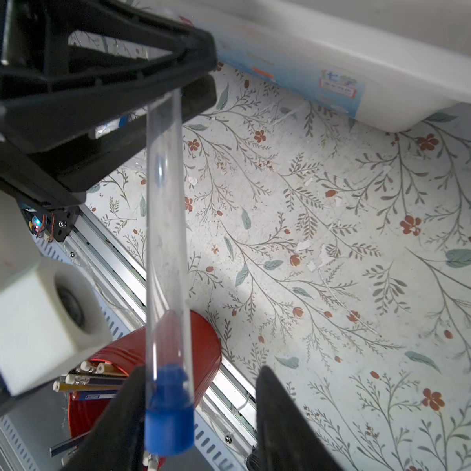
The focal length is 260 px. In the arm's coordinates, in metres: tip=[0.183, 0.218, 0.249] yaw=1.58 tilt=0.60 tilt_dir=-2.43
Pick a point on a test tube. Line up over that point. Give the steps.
Test tube: at (168, 419)
Spot straight below the gripper: (201, 380)
Offset right in the picture: about -0.002 m
Offset up in the picture: about -0.002 m
Picture right, in the arm's axes = (cos(yaw), sin(yaw)) = (cos(1.58), sin(1.58)) = (-0.009, 1.000)
Picture up, in the arm's axes = (-sin(yaw), cos(yaw)) = (-1.000, -0.009)
Move = offset right * picture right + offset up * picture up = -0.002 * (-0.009, 1.000) + (-0.002) * (-1.000, -0.009) = (0.002, -0.002) m
Goal = tip + move = (0.183, 0.218) + (0.002, -0.002) = (0.185, 0.216) m
Length of the move = sqrt(0.002^2 + (-0.002)^2) = 0.003 m
Lined up before moving (within 0.02 m)? 0.003 < 0.02, so yes
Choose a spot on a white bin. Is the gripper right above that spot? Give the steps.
White bin: at (388, 61)
Spot straight below the gripper: (201, 380)
Offset right in the picture: about 0.068 m
Offset up in the picture: about 0.124 m
Picture right, in the arm's axes = (cos(yaw), sin(yaw)) = (cos(1.58), sin(1.58)) = (-0.009, 1.000)
Picture up, in the arm's axes = (-sin(yaw), cos(yaw)) = (-1.000, -0.009)
Move = offset right * picture right + offset up * picture up = 0.068 * (-0.009, 1.000) + 0.124 * (-1.000, -0.009) = (-0.125, 0.067) m
Goal = tip + move = (0.183, 0.218) + (-0.125, 0.067) = (0.058, 0.285) m
Length of the move = sqrt((-0.125)^2 + 0.067^2) = 0.142 m
Lined up (within 0.02 m)? 0.142 >= 0.02, so no
